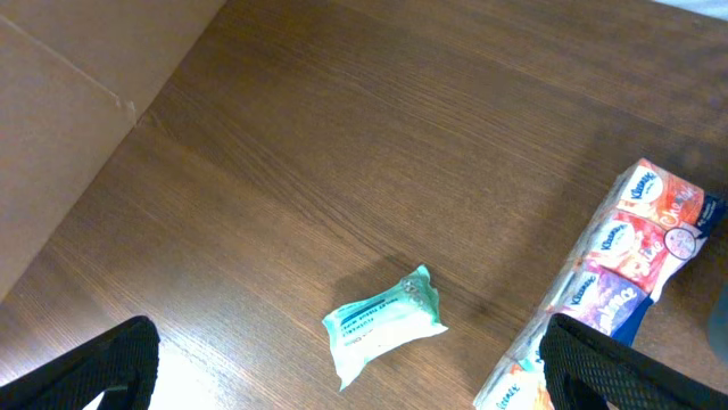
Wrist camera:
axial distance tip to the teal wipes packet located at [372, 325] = 19.0 centimetres
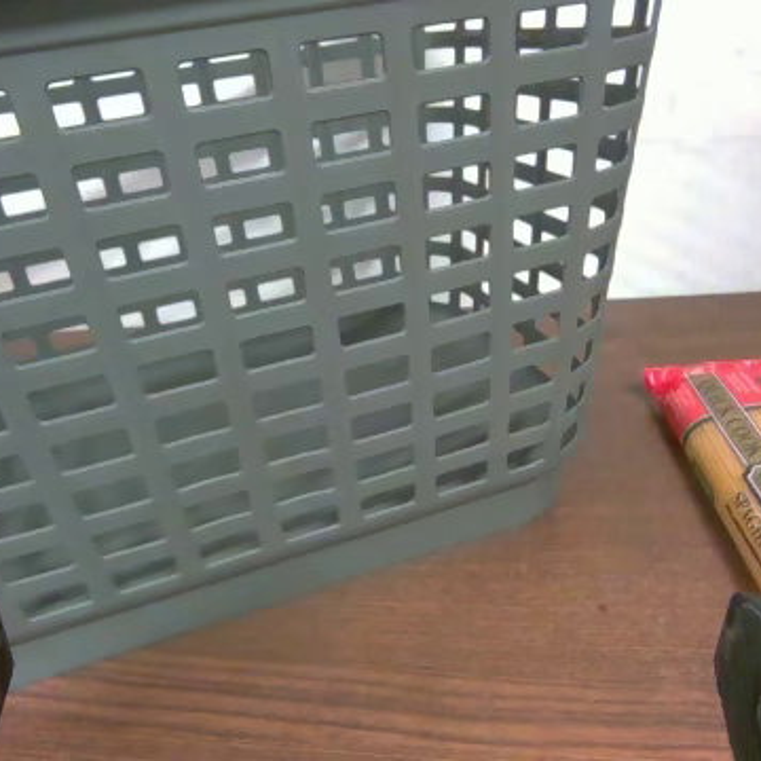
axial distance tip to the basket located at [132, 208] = 13.6 centimetres
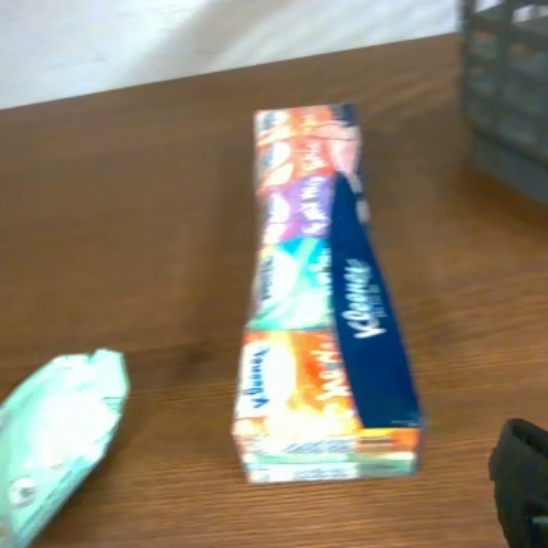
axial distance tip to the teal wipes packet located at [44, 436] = 10.0 centimetres
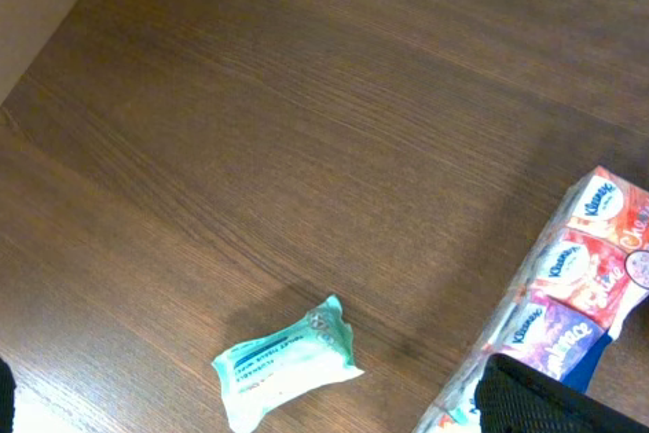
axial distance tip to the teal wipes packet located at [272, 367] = 18.9 centimetres
